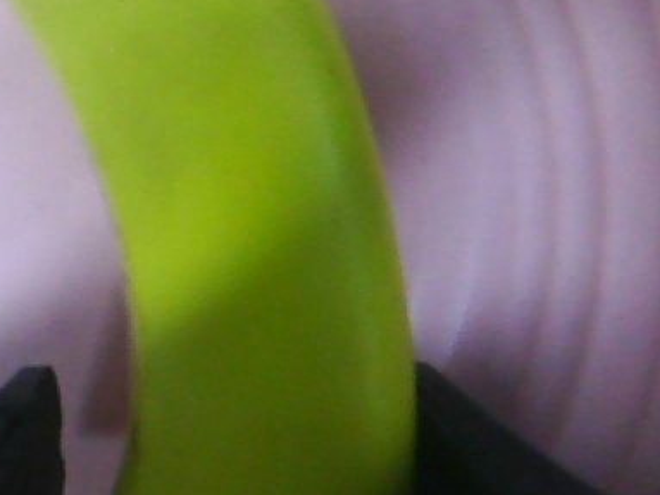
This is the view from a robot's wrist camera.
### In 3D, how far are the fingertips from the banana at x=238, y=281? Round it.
Roughly 4 cm

